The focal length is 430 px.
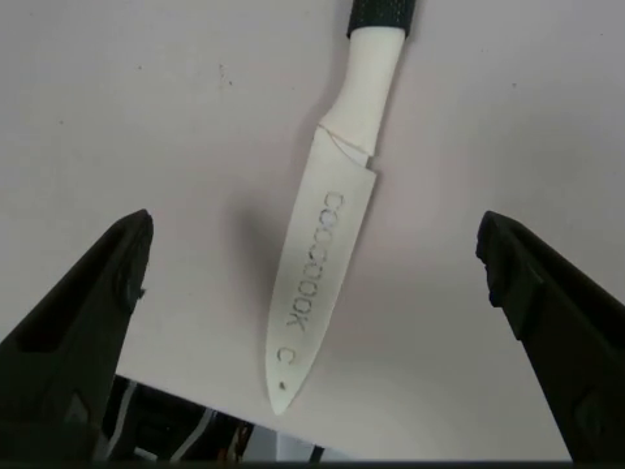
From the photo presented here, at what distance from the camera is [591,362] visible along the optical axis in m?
0.08

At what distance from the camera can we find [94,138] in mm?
161

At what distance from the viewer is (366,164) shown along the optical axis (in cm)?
15.6

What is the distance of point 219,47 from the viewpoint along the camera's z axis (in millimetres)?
160

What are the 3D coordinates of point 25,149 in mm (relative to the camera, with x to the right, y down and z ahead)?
(-114, -34, 161)

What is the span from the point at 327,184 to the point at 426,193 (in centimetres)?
3.8

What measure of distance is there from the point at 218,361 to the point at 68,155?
0.330ft

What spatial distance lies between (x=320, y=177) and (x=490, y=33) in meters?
0.08

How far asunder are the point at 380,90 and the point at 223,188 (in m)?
0.07

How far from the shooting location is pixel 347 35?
6.09 inches

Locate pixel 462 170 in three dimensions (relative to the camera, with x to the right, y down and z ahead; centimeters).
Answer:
(5.6, -2.4, 16.2)

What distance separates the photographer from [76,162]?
16.1 centimetres

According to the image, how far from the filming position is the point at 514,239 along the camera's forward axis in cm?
10.8

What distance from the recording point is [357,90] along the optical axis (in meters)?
0.15

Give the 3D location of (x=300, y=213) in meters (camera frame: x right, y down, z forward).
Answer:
(-0.005, -0.008, 0.156)

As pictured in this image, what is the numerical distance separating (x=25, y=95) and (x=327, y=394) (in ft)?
0.55

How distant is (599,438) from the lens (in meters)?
0.08

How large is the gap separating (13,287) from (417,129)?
17.1 cm
